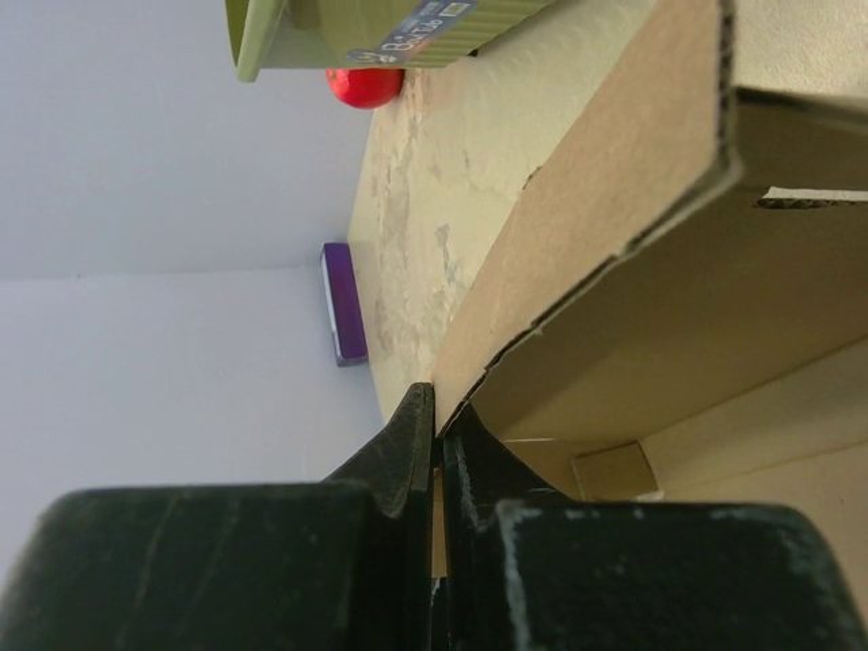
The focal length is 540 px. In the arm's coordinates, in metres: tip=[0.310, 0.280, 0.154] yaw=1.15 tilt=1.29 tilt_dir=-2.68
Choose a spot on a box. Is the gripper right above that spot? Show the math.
Box: pixel (658, 331)
Where the gripper would land: (662, 370)
Offset right in the picture ≈ 0.014 m
Offset up in the picture ≈ 0.017 m
Picture right, in the arm's axes = (cos(yaw), sin(yaw)) = (cos(1.15), sin(1.15)) = (0.408, 0.913)
Picture up, in the arm's axes = (-sin(yaw), cos(yaw)) = (-0.913, 0.408)
Move = offset right · picture right + offset up · picture up = 0.014 · (0.408, 0.913) + 0.017 · (-0.913, 0.408) = (-0.010, 0.020) m
Target = tip + move = (0.310, 0.280) + (-0.010, 0.020) = (0.300, 0.300) m
Distance to move = √((-0.010)² + 0.020²) = 0.022 m
Lined up (within 0.02 m)? 0.022 ≥ 0.02, so no
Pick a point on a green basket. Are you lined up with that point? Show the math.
Green basket: pixel (273, 33)
Where the gripper would land: (662, 370)
Offset right in the picture ≈ -0.157 m
Offset up in the picture ≈ 0.136 m
Picture right, in the arm's axes = (cos(yaw), sin(yaw)) = (cos(1.15), sin(1.15)) = (0.408, 0.913)
Picture up, in the arm's axes = (-sin(yaw), cos(yaw)) = (-0.913, 0.408)
Move = offset right · picture right + offset up · picture up = -0.157 · (0.408, 0.913) + 0.136 · (-0.913, 0.408) = (-0.188, -0.088) m
Target = tip + move = (0.310, 0.280) + (-0.188, -0.088) = (0.122, 0.192) m
Distance to move = √((-0.188)² + (-0.088)²) = 0.208 m
Lined up (within 0.02 m)? 0.208 ≥ 0.02, so no
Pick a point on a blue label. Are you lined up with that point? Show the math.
Blue label: pixel (387, 53)
Where the gripper would land: (662, 370)
Offset right in the picture ≈ -0.213 m
Offset up in the picture ≈ 0.147 m
Picture right, in the arm's axes = (cos(yaw), sin(yaw)) = (cos(1.15), sin(1.15)) = (0.408, 0.913)
Picture up, in the arm's axes = (-sin(yaw), cos(yaw)) = (-0.913, 0.408)
Move = offset right · picture right + offset up · picture up = -0.213 · (0.408, 0.913) + 0.147 · (-0.913, 0.408) = (-0.221, -0.134) m
Target = tip + move = (0.310, 0.280) + (-0.221, -0.134) = (0.089, 0.146) m
Distance to move = √((-0.221)² + (-0.134)²) = 0.258 m
Lined up (within 0.02 m)? 0.258 ≥ 0.02, so no
